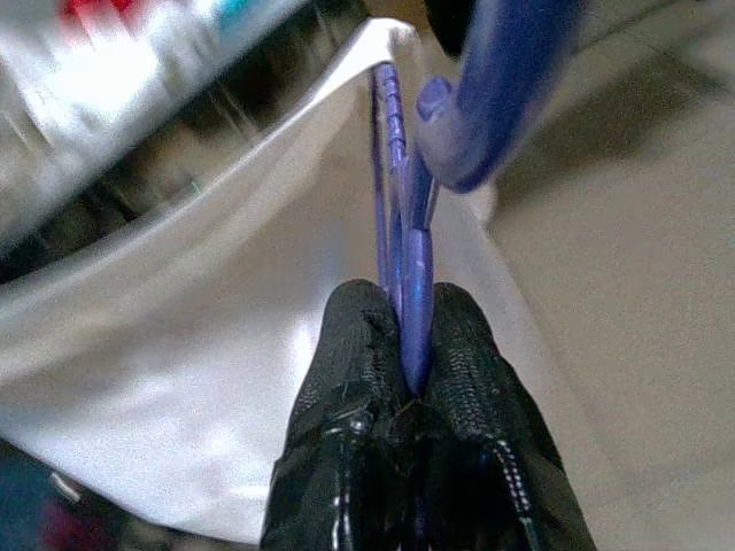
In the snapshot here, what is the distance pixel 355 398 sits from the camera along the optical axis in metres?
0.061

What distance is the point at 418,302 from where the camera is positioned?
0.070m

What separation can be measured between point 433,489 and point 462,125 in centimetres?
4.4

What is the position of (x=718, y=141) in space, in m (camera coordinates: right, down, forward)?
(0.668, -0.249, 0.880)

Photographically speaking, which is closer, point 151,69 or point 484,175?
point 484,175

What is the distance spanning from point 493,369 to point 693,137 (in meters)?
1.089

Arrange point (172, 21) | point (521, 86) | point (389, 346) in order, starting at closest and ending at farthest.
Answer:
1. point (521, 86)
2. point (389, 346)
3. point (172, 21)

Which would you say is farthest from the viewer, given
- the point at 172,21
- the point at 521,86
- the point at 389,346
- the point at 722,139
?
the point at 722,139

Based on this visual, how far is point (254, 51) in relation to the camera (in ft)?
1.586

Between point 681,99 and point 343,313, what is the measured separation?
3.847ft

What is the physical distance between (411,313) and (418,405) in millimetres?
14

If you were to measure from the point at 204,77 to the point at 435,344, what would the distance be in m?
0.532

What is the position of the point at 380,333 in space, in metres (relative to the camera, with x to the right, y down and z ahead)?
(0.002, 0.009, 0.071)

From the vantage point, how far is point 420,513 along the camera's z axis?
5.7 centimetres

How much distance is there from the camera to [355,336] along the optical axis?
70 mm

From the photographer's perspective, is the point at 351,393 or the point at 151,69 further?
the point at 151,69

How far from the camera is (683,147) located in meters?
0.912

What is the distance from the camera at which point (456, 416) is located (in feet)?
0.200

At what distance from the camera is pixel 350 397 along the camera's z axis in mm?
61

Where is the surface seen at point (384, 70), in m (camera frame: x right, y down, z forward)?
(0.005, -0.060, 0.137)

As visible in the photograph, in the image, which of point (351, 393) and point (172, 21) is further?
point (172, 21)

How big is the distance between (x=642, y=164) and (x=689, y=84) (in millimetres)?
218

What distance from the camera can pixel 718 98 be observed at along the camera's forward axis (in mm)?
923
